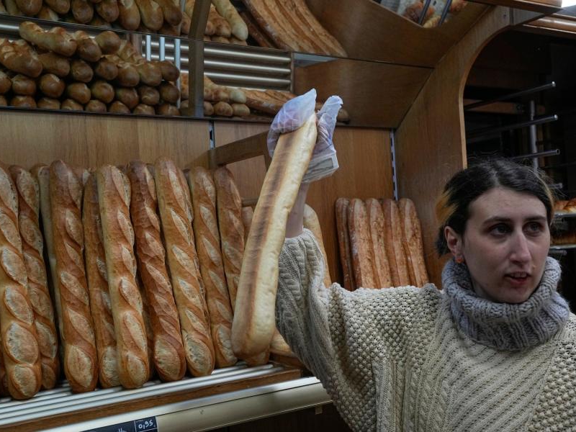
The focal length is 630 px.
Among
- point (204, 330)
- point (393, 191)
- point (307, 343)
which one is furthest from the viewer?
point (393, 191)

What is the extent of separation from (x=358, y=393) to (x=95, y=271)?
81 centimetres

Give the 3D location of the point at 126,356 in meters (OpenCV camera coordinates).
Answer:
(-0.42, 0.37, 1.64)

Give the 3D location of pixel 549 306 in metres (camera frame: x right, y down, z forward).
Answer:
(0.53, 0.18, 1.30)

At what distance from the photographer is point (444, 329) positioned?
1417 millimetres

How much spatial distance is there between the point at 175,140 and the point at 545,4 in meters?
1.28

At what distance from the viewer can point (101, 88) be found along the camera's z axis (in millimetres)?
1993

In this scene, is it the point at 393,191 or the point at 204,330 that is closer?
the point at 204,330

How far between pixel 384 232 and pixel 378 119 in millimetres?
507

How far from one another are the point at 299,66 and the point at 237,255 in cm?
76

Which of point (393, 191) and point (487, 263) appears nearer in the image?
point (487, 263)

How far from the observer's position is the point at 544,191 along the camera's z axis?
137 cm

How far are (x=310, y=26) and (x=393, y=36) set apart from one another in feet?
1.04

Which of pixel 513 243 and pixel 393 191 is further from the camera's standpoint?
pixel 393 191

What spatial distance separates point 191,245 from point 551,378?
3.46 ft

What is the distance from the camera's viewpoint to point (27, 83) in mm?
1876

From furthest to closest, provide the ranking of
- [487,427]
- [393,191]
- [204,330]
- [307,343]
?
[393,191]
[204,330]
[307,343]
[487,427]

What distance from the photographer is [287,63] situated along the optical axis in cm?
227

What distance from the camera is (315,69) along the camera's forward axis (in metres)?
2.32

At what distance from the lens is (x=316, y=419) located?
7.84 ft

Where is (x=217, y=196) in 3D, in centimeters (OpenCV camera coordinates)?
(-23, -6, 205)

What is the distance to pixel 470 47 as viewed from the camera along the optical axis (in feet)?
8.06

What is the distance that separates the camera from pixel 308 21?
8.00 feet
